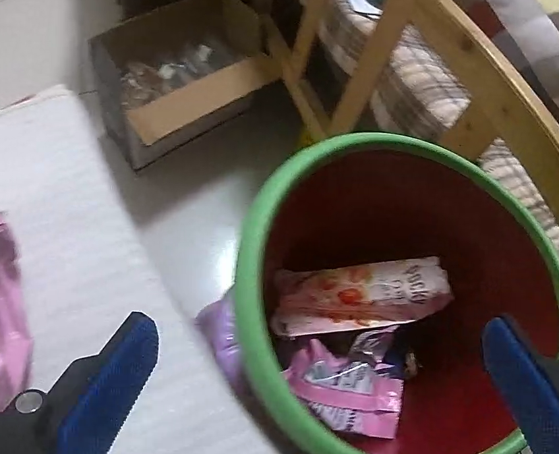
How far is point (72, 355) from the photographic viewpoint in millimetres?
211

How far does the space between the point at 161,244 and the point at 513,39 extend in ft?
2.170

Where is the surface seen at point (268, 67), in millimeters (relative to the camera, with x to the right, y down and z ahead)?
(-25, -296, 715)

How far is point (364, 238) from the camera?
0.382 metres

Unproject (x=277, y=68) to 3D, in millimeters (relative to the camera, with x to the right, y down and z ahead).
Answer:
(-7, -295, 719)

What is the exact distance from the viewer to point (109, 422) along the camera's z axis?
8.3cm

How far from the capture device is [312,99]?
654 mm

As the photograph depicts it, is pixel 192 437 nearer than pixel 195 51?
Yes

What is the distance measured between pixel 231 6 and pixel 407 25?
17.49 inches

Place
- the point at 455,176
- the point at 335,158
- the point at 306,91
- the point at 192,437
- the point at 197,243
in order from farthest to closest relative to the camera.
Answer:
the point at 197,243, the point at 306,91, the point at 455,176, the point at 335,158, the point at 192,437

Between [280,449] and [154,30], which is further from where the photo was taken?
[154,30]

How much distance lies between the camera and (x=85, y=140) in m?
0.278

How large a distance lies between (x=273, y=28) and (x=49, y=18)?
0.769 m

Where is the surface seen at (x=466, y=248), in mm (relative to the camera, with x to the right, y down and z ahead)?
(171, 22, 345)

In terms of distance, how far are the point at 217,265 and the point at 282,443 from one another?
0.540m

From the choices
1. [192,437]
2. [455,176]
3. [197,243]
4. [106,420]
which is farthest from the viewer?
[197,243]

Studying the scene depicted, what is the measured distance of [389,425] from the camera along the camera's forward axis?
0.333m

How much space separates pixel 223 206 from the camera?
79.8 cm

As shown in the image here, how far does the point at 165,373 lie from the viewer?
0.715 ft

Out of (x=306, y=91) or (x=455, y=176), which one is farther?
(x=306, y=91)

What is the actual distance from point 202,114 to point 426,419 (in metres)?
0.551

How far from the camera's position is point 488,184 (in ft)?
0.963

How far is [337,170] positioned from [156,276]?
0.146 m
